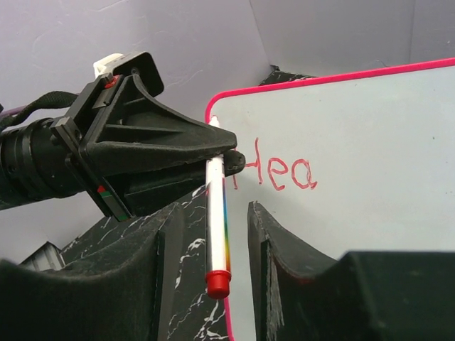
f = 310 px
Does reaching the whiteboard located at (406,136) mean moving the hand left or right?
Right
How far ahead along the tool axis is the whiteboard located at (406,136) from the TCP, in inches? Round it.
Roughly 4 inches
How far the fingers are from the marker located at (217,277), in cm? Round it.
Roughly 4 centimeters
